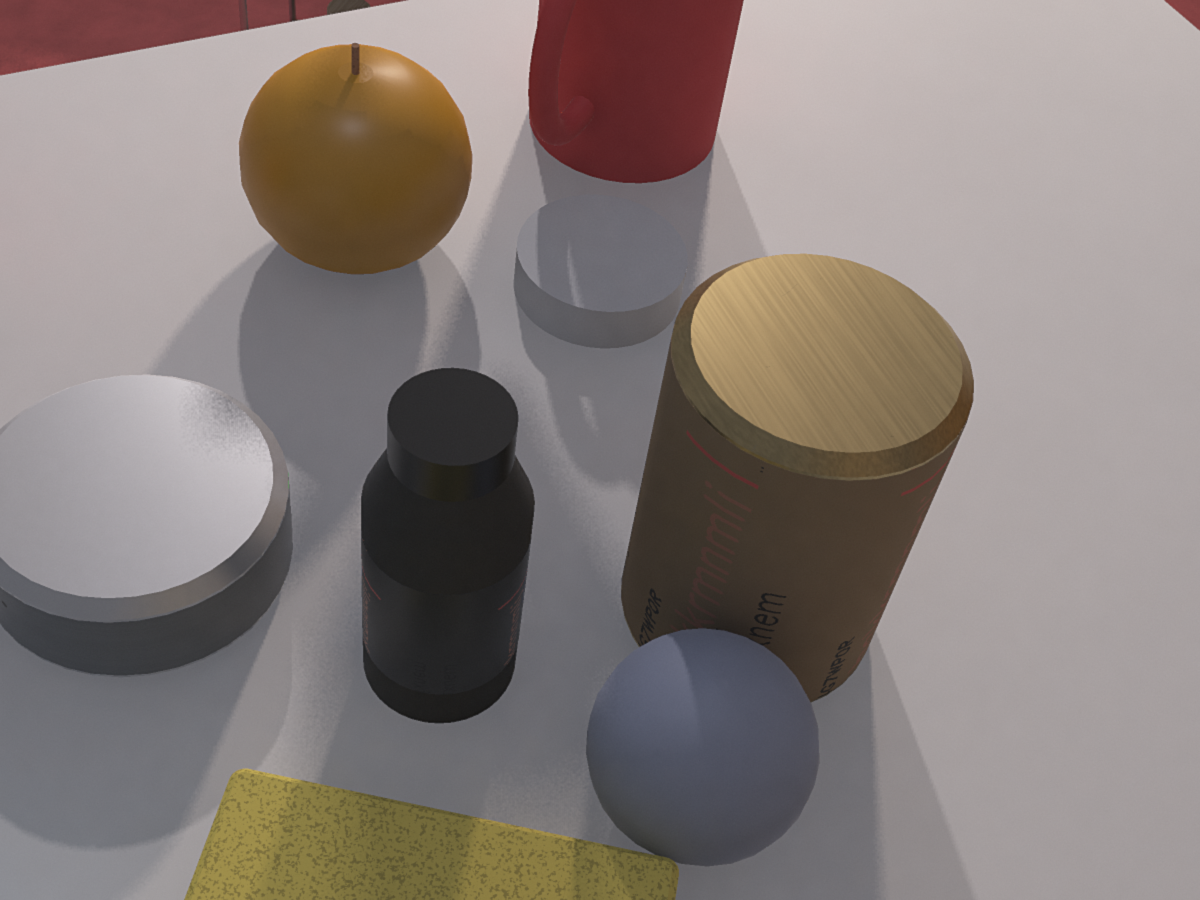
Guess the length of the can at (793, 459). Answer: Probably 0.099m.
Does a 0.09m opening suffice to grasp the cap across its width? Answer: yep
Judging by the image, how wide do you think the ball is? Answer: Roughly 0.057m.
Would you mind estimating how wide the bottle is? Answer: It's about 0.041m across.
